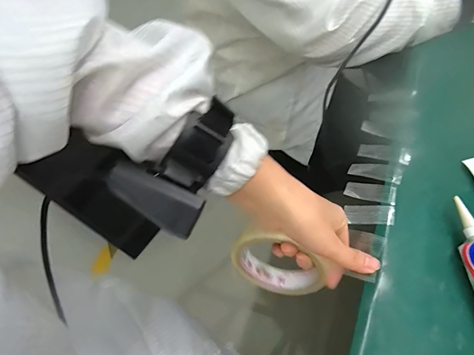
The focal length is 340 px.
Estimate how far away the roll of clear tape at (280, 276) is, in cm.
33.1
